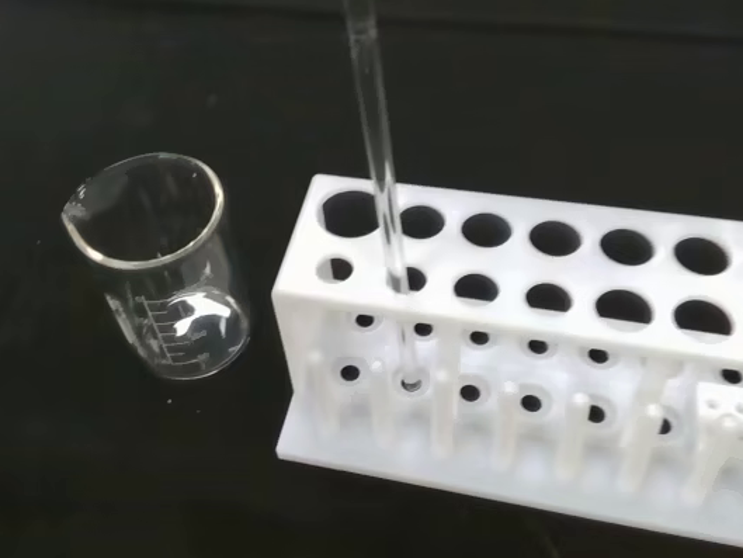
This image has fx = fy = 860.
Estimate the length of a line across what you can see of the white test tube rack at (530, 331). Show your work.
Actual size ≈ 13.2 cm
Edges: (521, 505), (555, 201)
Size in the image = √((555 - 521)² + (505 - 201)²) = 306 px
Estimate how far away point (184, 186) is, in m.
0.40
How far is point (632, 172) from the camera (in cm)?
49.1
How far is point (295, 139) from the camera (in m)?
0.53
